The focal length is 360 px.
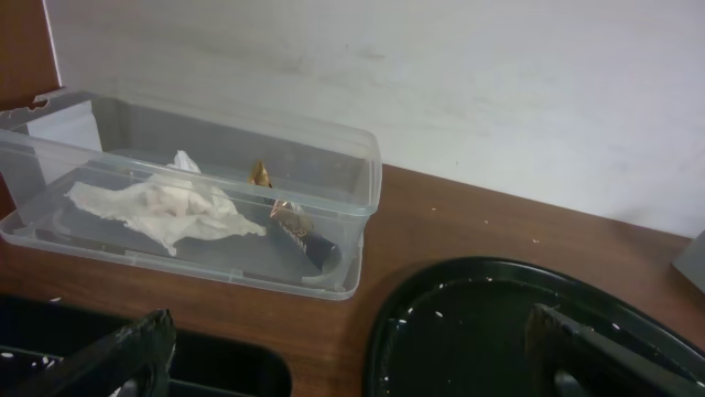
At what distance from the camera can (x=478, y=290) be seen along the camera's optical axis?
0.387 meters

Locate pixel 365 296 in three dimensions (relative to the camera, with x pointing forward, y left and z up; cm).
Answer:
(34.8, -1.1, -9.4)

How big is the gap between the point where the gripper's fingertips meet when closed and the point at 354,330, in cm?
22.9

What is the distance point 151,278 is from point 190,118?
212mm

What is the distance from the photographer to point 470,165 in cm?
62.1

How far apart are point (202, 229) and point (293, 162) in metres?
0.173

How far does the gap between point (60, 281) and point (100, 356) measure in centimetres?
29.0

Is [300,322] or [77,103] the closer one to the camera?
[300,322]

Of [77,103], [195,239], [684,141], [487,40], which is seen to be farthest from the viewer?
[684,141]

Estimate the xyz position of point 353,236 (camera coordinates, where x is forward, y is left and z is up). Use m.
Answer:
(0.297, 0.000, -0.031)

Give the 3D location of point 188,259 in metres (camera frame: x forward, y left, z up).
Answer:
(0.326, 0.151, -0.055)

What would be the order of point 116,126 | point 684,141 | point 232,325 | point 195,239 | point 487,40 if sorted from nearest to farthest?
point 232,325
point 195,239
point 116,126
point 487,40
point 684,141

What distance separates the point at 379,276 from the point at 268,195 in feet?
0.541

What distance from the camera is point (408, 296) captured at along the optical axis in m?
0.347

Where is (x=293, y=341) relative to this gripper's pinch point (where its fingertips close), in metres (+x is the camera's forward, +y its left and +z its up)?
(0.192, 0.047, -0.080)

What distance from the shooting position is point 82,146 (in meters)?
0.377

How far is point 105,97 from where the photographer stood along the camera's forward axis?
39.4 centimetres

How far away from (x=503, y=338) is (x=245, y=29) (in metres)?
0.541

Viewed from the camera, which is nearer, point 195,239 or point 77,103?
point 195,239

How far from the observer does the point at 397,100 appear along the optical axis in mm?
578

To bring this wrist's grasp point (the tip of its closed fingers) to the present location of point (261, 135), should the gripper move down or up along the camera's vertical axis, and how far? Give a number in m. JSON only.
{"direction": "up", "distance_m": 0.113}

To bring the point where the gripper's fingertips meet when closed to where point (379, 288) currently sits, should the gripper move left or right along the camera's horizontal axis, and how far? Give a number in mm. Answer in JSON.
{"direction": "right", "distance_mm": 27}

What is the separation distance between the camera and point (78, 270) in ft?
0.979

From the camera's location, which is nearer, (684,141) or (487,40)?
(487,40)

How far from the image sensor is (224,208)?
30.4cm

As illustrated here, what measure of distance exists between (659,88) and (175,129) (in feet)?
2.270

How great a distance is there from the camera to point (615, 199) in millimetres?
625
